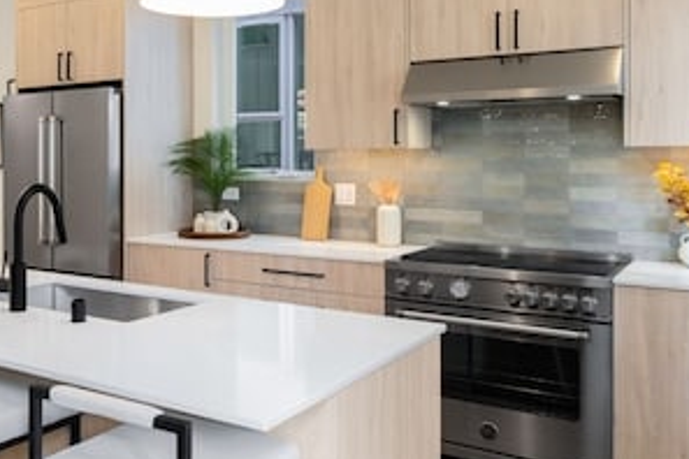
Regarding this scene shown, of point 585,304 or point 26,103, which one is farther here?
point 26,103

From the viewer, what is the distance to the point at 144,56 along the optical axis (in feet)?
13.9

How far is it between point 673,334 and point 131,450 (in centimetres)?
218

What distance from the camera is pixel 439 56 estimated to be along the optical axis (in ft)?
12.0

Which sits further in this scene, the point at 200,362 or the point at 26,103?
the point at 26,103

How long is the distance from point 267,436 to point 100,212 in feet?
9.01

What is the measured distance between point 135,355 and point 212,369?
21 centimetres

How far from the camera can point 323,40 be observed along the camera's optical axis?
3.93 meters

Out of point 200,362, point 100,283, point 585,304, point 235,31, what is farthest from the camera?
point 235,31

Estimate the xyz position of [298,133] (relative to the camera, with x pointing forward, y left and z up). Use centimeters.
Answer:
(455, 28, 56)

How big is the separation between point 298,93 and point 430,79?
1154mm

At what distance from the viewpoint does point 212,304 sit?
2.39 m

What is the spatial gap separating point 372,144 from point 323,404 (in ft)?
7.42

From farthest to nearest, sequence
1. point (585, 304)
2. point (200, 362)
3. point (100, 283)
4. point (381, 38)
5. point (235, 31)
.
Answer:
point (235, 31) → point (381, 38) → point (585, 304) → point (100, 283) → point (200, 362)

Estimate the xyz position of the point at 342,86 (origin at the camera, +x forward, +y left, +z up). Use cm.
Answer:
(391, 2, 71)

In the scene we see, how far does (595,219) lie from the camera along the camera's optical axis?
3737 millimetres

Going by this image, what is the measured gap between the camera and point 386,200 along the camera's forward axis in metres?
4.11

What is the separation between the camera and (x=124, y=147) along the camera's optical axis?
4.17m

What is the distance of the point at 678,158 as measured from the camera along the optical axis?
3581 mm

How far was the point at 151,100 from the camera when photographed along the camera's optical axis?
4.31 meters

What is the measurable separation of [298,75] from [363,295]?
62.3 inches

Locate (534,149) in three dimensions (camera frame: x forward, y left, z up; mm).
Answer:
(3818, -851, 378)

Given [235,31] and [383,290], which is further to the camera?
[235,31]
